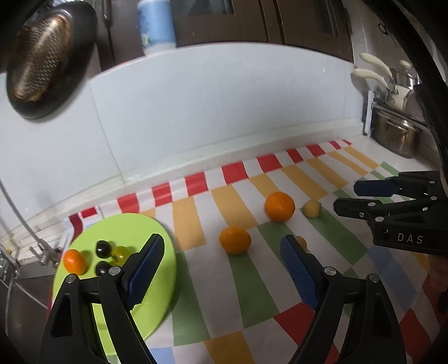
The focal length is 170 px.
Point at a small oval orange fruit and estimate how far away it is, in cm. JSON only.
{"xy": [235, 240], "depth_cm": 18.1}
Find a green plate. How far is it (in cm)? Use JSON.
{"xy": [131, 230], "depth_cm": 22.8}
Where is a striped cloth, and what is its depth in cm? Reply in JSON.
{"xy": [237, 308], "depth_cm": 13.9}
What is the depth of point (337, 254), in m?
0.161
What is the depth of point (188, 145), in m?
0.299
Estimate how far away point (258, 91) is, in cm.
28.2
